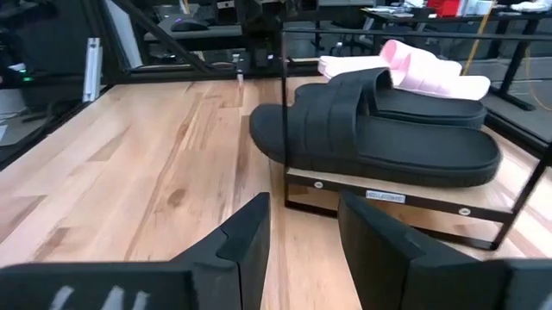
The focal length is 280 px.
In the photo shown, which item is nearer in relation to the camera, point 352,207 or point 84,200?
point 352,207

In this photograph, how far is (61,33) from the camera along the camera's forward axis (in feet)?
2.10

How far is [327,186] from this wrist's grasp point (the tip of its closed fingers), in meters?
0.17

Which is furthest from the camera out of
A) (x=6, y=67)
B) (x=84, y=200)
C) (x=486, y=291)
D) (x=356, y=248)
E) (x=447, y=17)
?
(x=447, y=17)

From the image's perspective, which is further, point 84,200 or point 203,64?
point 203,64

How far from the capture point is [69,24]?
0.63m

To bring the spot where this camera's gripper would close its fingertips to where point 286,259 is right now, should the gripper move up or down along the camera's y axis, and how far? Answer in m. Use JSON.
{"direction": "down", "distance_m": 0.074}

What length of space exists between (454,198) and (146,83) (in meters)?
0.69

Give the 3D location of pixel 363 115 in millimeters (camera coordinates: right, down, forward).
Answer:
(98, -47, 327)

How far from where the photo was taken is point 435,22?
2.19 metres

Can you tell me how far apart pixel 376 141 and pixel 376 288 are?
22.1cm

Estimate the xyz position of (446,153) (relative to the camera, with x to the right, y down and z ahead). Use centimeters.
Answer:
(15.4, -0.2, 25.7)

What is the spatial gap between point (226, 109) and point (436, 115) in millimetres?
359

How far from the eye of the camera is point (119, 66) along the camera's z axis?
2.186 ft

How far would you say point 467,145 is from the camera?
0.858ft

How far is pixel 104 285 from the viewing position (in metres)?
0.04

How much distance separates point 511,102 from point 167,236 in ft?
11.72

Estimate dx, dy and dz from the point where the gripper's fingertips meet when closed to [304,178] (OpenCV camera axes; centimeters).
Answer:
(1.3, 0.4, 17.1)

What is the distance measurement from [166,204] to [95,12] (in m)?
0.53

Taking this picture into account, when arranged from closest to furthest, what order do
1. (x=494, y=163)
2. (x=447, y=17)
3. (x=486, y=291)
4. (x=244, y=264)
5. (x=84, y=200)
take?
1. (x=486, y=291)
2. (x=244, y=264)
3. (x=494, y=163)
4. (x=84, y=200)
5. (x=447, y=17)

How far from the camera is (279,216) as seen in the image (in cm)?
29.6

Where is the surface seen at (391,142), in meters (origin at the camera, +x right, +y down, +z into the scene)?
(0.110, -0.013, 0.276)

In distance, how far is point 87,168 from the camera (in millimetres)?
376

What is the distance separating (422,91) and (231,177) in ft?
1.05

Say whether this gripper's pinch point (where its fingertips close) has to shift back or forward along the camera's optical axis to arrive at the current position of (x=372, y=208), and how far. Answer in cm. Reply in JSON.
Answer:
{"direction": "back", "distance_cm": 2.0}

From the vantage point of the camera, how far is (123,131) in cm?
47.0
